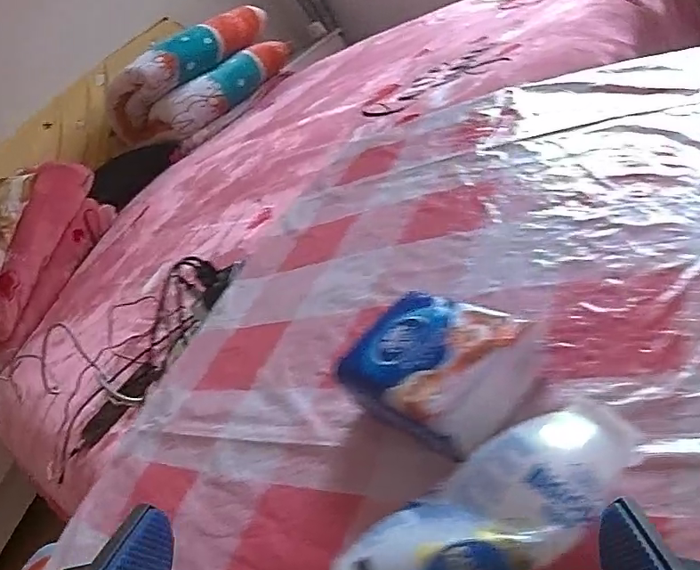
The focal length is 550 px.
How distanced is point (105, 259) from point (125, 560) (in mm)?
1520

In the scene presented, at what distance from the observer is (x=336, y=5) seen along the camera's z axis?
284.7cm

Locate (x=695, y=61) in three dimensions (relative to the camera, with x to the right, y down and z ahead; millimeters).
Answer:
(249, -177, 324)

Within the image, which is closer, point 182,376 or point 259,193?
point 182,376

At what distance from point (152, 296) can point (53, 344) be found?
40.0 cm

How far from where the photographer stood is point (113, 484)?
12.23 inches

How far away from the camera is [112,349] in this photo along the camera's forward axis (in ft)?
2.73

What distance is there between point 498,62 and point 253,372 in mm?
720

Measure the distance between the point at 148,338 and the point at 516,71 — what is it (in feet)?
2.19

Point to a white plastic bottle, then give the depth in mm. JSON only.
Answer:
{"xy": [476, 534], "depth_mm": 127}

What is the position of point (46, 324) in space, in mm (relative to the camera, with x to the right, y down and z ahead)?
(-858, 86, 1378)

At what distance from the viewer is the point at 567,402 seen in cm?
18.2

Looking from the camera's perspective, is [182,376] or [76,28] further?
[76,28]

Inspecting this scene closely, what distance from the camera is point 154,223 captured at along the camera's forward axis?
4.499 ft

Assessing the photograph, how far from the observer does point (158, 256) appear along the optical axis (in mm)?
1104

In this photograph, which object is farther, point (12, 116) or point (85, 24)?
point (85, 24)

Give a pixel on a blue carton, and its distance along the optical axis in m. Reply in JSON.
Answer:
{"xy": [440, 374], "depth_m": 0.189}

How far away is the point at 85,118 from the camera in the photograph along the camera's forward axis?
209.4 centimetres

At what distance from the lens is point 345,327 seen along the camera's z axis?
29.9 centimetres
